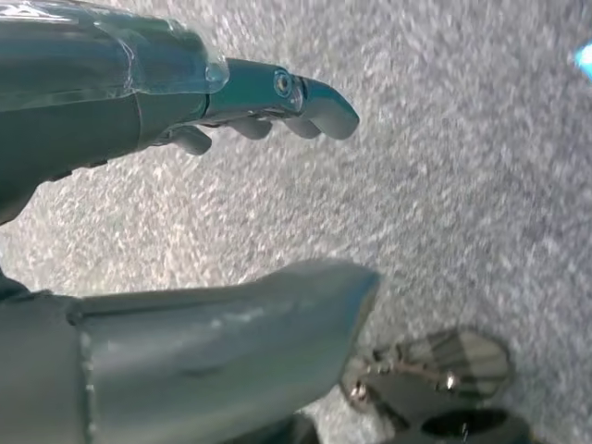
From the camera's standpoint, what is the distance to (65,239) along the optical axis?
29.85 inches

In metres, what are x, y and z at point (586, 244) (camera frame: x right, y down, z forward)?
(0.248, 0.019, 0.359)

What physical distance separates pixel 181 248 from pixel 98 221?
22.3cm

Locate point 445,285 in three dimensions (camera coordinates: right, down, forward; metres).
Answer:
(0.148, 0.063, 0.411)

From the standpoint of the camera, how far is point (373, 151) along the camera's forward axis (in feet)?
1.520

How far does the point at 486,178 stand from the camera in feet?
1.324

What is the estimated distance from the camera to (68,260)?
2.446ft

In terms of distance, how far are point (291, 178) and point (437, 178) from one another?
0.176 metres

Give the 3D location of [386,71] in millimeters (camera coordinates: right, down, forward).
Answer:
(103, -173, 465)

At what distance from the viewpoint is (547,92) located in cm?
38.5

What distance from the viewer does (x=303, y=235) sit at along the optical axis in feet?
1.633

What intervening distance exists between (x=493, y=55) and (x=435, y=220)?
0.570 feet

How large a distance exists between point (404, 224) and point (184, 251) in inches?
12.96

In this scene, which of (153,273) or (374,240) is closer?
(374,240)

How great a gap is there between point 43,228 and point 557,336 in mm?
881

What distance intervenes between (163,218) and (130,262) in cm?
10.3

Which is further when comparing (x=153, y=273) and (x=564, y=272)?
(x=153, y=273)

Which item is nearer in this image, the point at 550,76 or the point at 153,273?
the point at 550,76

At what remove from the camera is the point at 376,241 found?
451 mm

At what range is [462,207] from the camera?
0.410m

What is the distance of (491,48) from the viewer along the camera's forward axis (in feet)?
1.353
